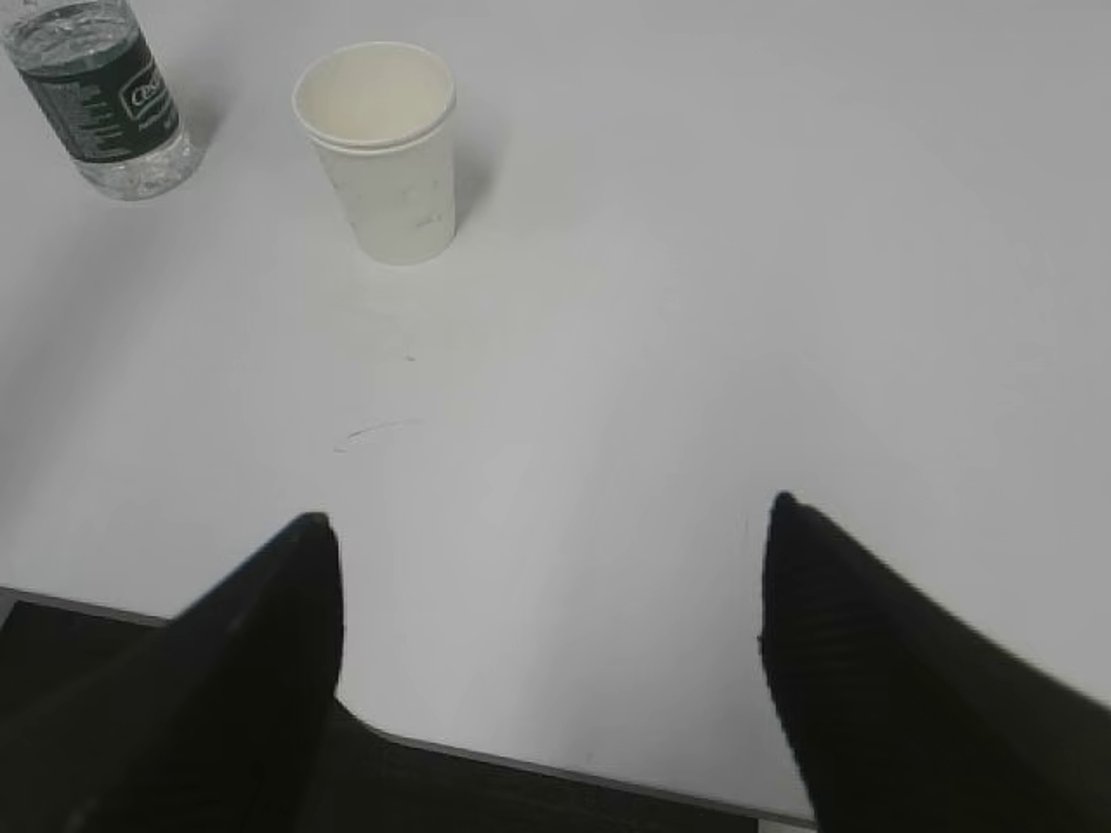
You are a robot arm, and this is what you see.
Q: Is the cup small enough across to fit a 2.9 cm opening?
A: nope
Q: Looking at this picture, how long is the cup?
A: Best guess, 10.3 cm.
